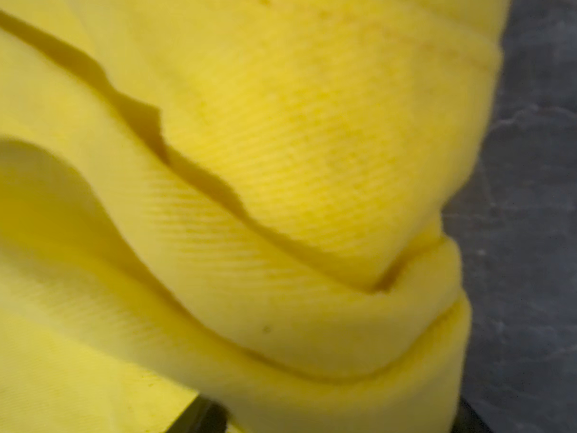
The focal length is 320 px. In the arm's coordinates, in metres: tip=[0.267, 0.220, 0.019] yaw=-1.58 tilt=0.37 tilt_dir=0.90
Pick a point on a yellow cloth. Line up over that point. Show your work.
Yellow cloth: at (58, 128)
Spot straight below the gripper: (333, 382)
Offset right in the picture ≈ -0.066 m
Offset up in the picture ≈ 0.074 m
Picture right, in the arm's axes = (cos(yaw), sin(yaw)) = (cos(-1.58), sin(-1.58)) = (-0.009, -1.000)
Picture up, in the arm's axes = (-sin(yaw), cos(yaw)) = (1.000, -0.009)
Move = offset right * picture right + offset up * picture up = -0.066 * (-0.009, -1.000) + 0.074 * (1.000, -0.009) = (0.075, 0.065) m
New position = tip + move = (0.267, 0.220) + (0.075, 0.065) = (0.342, 0.285) m
Length of the move = sqrt(0.075^2 + 0.065^2) = 0.099 m
Lined up before moving (within 0.02 m)? 0.099 >= 0.02, so no
